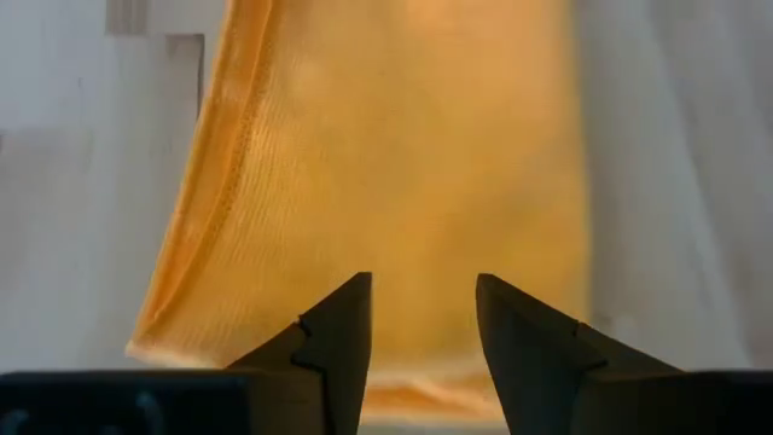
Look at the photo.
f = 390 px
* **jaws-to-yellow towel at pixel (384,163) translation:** 0.5 in left; 0.9 in up; 2.6 in forward.
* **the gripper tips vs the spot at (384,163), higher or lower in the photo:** Lower.
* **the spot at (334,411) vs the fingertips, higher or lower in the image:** Lower.
